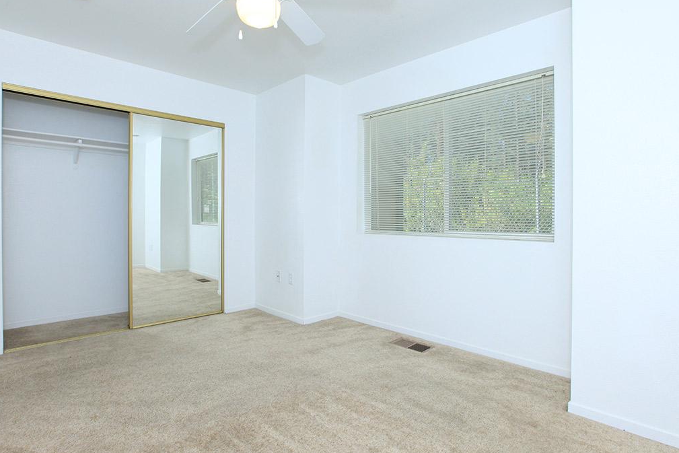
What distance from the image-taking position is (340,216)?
14.0ft

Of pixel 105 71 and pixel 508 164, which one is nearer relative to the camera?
pixel 508 164

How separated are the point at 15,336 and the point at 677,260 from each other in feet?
16.2

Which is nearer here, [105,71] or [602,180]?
[602,180]

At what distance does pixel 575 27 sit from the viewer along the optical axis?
6.91ft

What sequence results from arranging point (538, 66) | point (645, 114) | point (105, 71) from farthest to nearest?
point (105, 71), point (538, 66), point (645, 114)

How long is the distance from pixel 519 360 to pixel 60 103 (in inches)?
175

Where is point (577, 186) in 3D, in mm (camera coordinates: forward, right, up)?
(2122, 1341, 225)

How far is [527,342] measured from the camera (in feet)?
9.21

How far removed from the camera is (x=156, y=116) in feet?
12.5

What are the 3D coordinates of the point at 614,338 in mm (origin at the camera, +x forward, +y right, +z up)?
(2011, 1453, -593)

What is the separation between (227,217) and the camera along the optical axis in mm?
4318

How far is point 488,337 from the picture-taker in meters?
3.02

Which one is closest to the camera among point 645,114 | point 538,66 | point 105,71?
point 645,114

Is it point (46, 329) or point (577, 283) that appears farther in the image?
point (46, 329)

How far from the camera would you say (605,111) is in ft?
6.61

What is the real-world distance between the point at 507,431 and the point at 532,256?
1.28 metres

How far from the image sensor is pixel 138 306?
150 inches

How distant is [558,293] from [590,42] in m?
1.60

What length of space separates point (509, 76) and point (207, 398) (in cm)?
306

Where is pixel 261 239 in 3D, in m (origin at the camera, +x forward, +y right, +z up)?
(4.48, -0.92, -0.15)

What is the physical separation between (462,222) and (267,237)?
222cm

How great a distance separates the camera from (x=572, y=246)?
231cm
